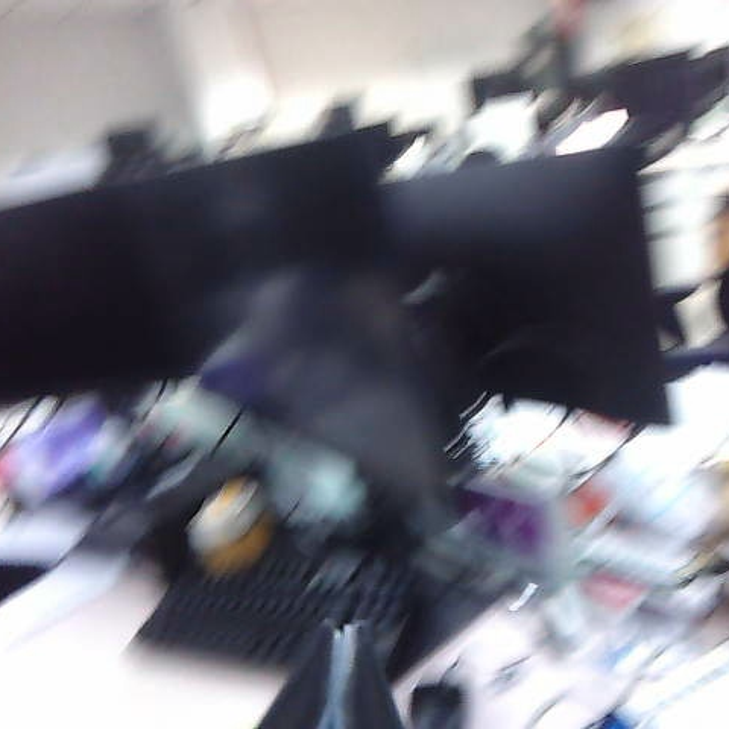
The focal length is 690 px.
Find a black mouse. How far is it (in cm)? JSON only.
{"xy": [436, 702], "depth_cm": 67.9}
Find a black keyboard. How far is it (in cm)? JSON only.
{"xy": [254, 615], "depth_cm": 84.8}
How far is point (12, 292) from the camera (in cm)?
99.3
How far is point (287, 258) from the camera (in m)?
0.667
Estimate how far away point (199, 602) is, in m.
0.902
